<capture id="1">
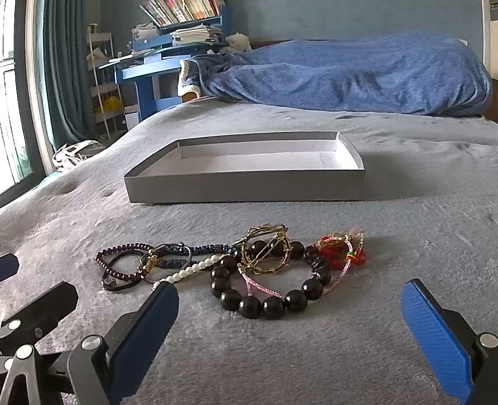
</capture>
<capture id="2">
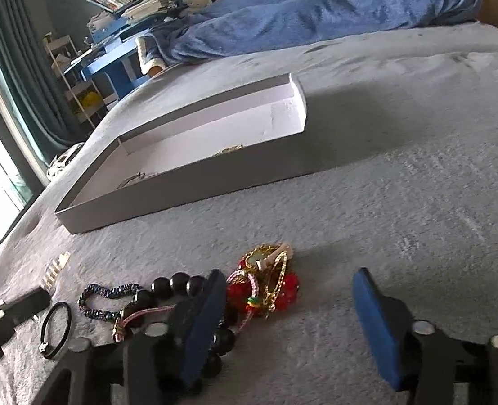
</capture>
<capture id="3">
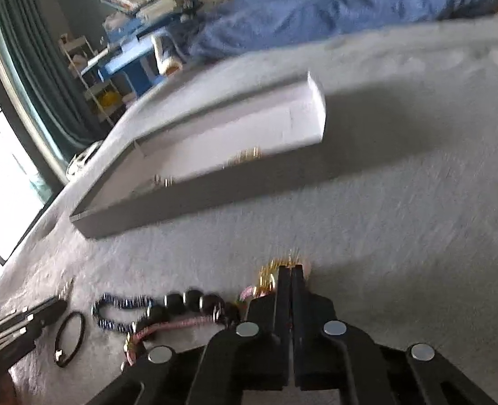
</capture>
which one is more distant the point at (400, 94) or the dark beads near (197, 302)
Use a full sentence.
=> Looking at the point at (400, 94) and the dark beads near (197, 302), the one further back is the point at (400, 94).
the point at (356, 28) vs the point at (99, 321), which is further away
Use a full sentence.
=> Of the point at (356, 28) and the point at (99, 321), the camera is farther from the point at (356, 28).
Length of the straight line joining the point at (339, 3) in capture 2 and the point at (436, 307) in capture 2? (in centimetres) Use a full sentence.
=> The real-world distance between the point at (339, 3) in capture 2 and the point at (436, 307) in capture 2 is approximately 105.3 cm.
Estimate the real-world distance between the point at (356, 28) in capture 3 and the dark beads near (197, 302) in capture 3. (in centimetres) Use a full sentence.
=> As the crow flies, the point at (356, 28) in capture 3 to the dark beads near (197, 302) in capture 3 is 96.1 cm.
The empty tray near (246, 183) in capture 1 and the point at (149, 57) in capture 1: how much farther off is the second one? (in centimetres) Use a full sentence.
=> The offset in depth of the point at (149, 57) in capture 1 relative to the empty tray near (246, 183) in capture 1 is 124.8 cm.
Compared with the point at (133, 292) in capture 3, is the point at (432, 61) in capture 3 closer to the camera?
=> no
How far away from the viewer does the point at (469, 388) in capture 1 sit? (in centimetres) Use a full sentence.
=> In camera coordinates, the point at (469, 388) in capture 1 has a depth of 4.3 cm.
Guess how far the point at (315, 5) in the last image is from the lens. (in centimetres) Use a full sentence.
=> The point at (315, 5) in the last image has a depth from the camera of 78.4 cm.
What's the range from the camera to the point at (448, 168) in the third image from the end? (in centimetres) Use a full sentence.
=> The distance between the lens and the point at (448, 168) in the third image from the end is 36.0 cm.
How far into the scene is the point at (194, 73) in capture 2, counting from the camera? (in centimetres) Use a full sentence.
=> The scene depth at the point at (194, 73) in capture 2 is 86.0 cm.
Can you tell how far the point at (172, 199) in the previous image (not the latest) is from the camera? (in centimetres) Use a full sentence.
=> From where the picture was taken, the point at (172, 199) in the previous image (not the latest) is about 23.8 cm away.
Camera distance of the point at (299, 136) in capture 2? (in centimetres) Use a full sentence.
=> Measured from the camera, the point at (299, 136) in capture 2 is 19.3 cm away.
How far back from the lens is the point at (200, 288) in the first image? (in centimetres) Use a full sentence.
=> As far as I can tell, the point at (200, 288) in the first image is 19.6 cm from the camera.
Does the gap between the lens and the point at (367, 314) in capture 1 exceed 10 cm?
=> yes
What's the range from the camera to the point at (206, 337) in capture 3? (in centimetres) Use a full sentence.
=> The scene depth at the point at (206, 337) in capture 3 is 13.9 cm.
